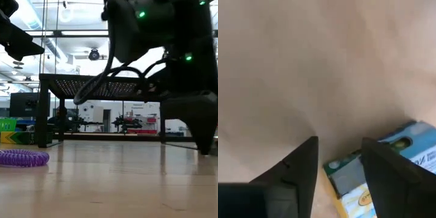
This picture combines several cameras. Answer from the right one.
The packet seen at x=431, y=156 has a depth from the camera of 11.1 cm.
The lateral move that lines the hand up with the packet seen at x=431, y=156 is 5.0 cm right.
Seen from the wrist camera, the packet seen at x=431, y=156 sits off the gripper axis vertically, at 0.8 cm down.
